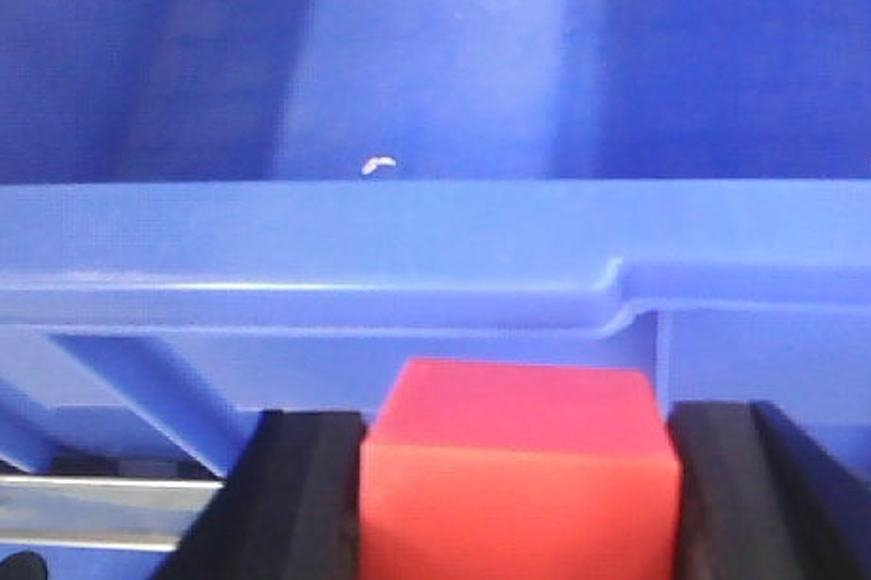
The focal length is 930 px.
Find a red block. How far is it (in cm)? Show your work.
Position in the image: (515, 522)
Edges: (360, 531), (676, 534)
Size in pixels = √((676 − 360)² + (534 − 531)²) = 316 px
Real size ≈ 3.3 cm
Depth = focal length × real size / size in pixels = 930 × 3.3 / 316 = 9.7 cm
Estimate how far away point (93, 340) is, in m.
0.220
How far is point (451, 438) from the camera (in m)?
0.098
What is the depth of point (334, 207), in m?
0.165
